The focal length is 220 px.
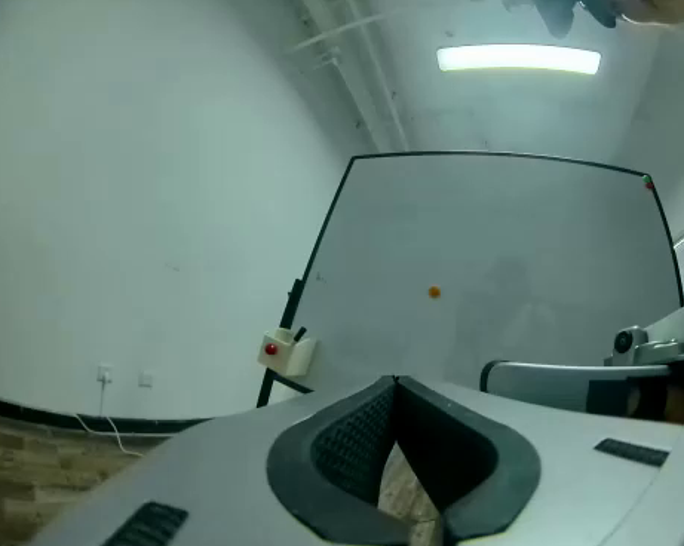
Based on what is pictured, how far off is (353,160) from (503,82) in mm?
2427

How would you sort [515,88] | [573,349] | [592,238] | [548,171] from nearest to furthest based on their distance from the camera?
[573,349] → [592,238] → [548,171] → [515,88]

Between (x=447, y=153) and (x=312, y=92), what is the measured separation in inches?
85.63

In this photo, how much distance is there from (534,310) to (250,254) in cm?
198.2

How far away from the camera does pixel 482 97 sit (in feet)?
6.169

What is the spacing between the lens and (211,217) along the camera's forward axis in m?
1.616

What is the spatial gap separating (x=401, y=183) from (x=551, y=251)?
0.582m

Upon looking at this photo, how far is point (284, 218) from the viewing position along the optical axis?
7.121 feet

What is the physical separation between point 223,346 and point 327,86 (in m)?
2.941

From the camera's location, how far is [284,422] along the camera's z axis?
7.7 centimetres

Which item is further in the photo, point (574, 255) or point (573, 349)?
point (574, 255)

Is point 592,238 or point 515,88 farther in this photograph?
point 515,88

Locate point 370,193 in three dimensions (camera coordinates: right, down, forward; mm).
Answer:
(104, -315, 852)

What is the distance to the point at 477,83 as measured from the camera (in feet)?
5.842

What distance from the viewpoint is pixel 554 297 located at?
0.428m

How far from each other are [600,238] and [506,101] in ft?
8.652

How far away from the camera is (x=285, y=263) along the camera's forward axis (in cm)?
225.0

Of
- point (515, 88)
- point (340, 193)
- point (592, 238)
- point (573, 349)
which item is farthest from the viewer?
point (515, 88)

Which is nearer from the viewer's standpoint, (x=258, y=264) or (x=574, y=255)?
(x=574, y=255)

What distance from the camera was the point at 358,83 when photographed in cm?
212.8

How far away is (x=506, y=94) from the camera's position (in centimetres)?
170.2

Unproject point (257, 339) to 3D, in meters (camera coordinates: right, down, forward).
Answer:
(-0.790, 0.601, 2.041)

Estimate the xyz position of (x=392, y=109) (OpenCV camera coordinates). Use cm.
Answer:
(53.0, -201.9, 232.4)
